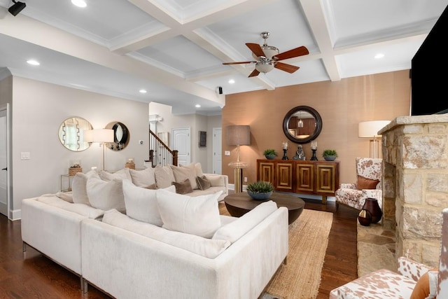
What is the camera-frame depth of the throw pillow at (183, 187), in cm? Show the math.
Edge pixels: (172, 184), (189, 180)
Real span across the view ≈ 30.7 cm
Span in pixels = sqrt((189 - 172)^2 + (184 - 180)^2) = 17 px
Focal length ≈ 230 px
Distance from the camera = focal length * real span / span in pixels = 230 * 30.7 / 17 = 415.4 cm
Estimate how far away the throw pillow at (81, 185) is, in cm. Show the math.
Edge pixels: (90, 170), (90, 205)
Real span across the view ≈ 36.4 cm
Span in pixels = 205 - 170 = 35 px
Distance from the camera = focal length * real span / span in pixels = 230 * 36.4 / 35 = 239.2 cm
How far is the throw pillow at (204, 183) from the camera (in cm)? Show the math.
Edge pixels: (196, 182), (210, 182)
Real span across the view ≈ 27.1 cm
Span in pixels = 210 - 196 = 14 px
Distance from the camera = focal length * real span / span in pixels = 230 * 27.1 / 14 = 445.2 cm
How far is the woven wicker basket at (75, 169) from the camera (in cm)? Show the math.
Edge pixels: (74, 160), (74, 175)
Real span across the view ≈ 30.2 cm
Span in pixels = 175 - 160 = 15 px
Distance from the camera = focal length * real span / span in pixels = 230 * 30.2 / 15 = 463.1 cm
